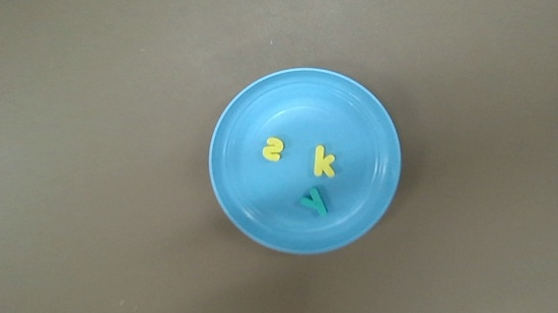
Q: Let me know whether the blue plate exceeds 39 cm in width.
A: No
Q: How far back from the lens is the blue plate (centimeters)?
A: 41.1
